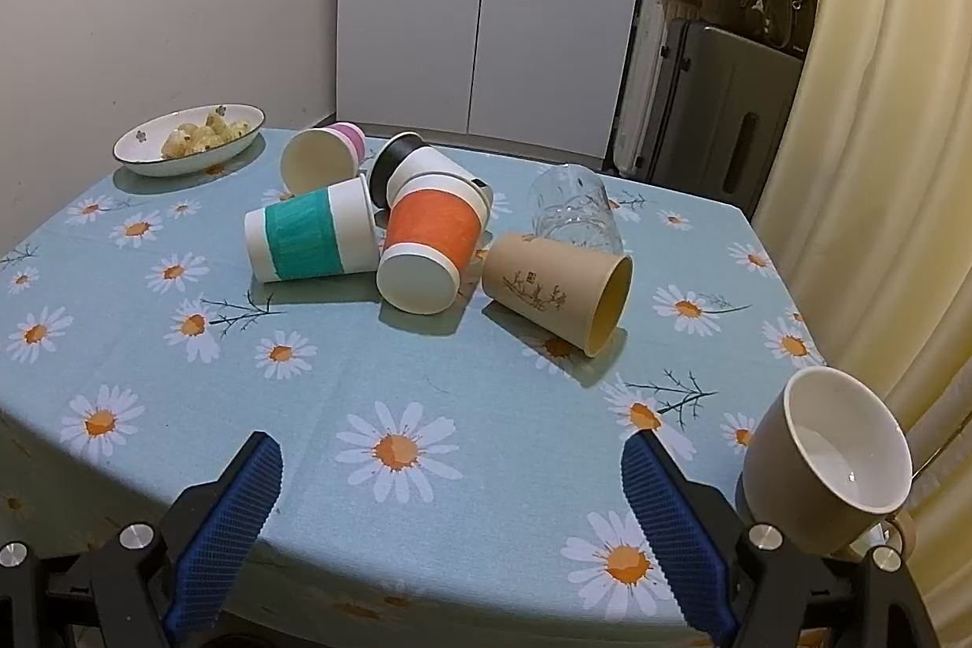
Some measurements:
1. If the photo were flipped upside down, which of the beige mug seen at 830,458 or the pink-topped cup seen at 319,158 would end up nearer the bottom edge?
the pink-topped cup
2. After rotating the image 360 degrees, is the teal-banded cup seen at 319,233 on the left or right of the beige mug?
left
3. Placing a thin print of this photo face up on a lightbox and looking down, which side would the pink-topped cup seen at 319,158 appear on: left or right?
left
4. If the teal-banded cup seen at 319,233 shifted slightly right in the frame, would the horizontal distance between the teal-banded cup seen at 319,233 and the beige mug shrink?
yes
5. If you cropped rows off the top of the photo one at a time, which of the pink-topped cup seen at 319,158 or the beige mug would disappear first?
the pink-topped cup
